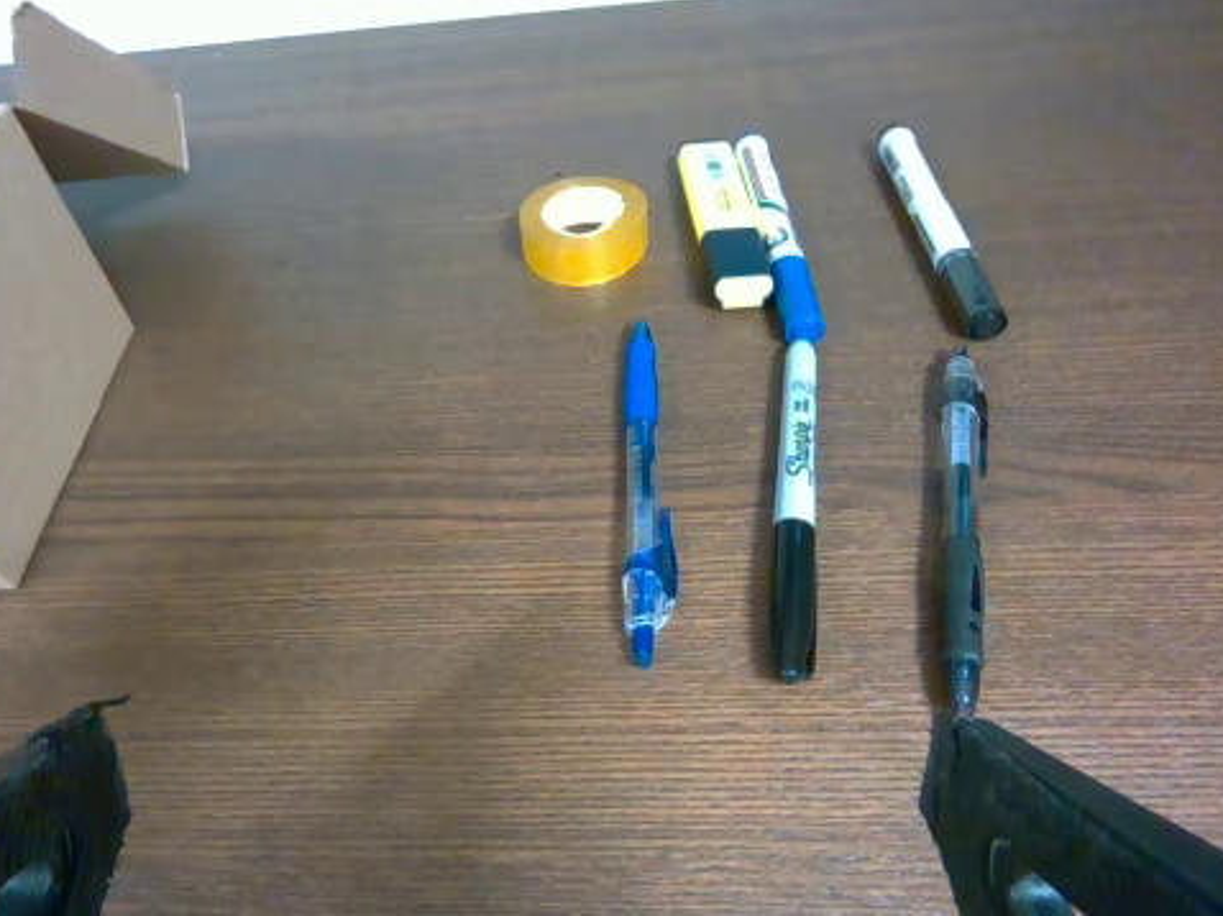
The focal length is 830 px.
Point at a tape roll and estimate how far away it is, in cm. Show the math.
Position in the image: (582, 216)
Edge pixels: (520, 231), (646, 231)
Size in the image = 646 - 520 = 126 px
True size: about 5.3 cm
Distance = focal length * true size / size in the image = 830 * 5.3 / 126 = 34.9 cm
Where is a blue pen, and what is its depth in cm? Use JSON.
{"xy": [651, 543], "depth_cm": 25.2}
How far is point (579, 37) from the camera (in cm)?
51.8
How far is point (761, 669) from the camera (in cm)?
23.0
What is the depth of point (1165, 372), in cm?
29.1
